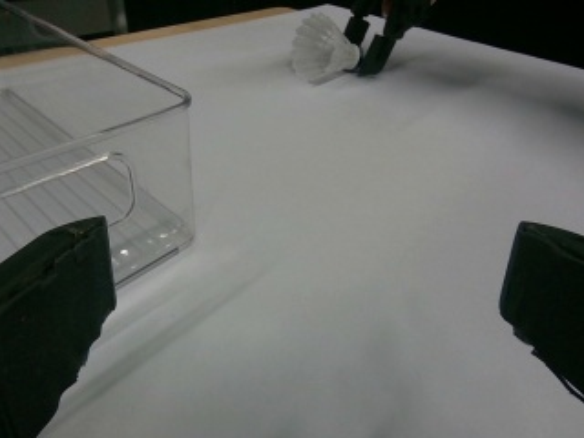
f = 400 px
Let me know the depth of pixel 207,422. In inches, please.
5.5 in.
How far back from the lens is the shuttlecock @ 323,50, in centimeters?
40.0 cm.
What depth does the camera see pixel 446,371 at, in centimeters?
16.6 cm.
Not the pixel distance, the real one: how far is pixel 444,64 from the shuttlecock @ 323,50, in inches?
6.7 in.
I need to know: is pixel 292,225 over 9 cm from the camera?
Yes.
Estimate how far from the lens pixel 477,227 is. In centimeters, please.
24.3 cm.
